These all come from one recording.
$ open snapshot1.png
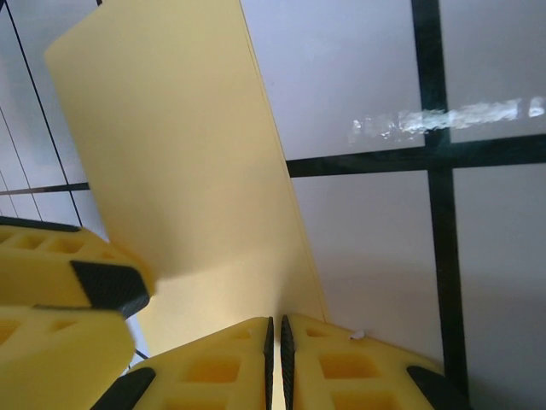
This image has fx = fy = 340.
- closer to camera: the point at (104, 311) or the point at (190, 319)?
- The point at (104, 311) is closest.
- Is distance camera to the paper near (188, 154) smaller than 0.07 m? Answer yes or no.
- No.
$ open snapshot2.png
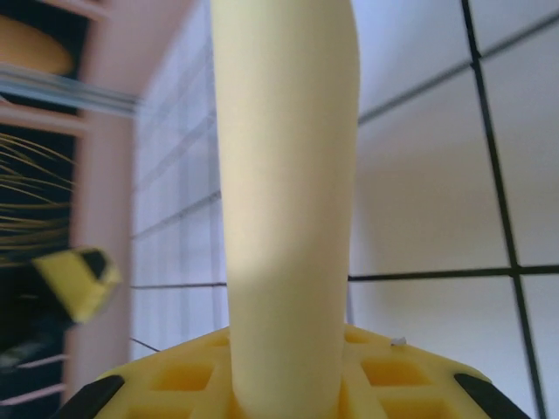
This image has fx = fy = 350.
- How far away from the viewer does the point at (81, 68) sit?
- Depth: 0.678 m.
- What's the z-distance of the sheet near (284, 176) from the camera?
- 0.041 m from the camera.
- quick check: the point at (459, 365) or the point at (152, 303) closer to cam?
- It looks like the point at (459, 365) is nearer.
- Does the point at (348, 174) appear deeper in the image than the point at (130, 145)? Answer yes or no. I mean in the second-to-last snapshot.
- No.
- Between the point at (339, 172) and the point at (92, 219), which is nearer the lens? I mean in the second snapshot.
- That would be the point at (339, 172).
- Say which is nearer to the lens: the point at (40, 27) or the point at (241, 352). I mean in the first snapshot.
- That would be the point at (241, 352).
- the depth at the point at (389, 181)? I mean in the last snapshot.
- 0.201 m.
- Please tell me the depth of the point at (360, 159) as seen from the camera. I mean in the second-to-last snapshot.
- Around 0.064 m.
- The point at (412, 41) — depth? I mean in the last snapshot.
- Close to 0.194 m.
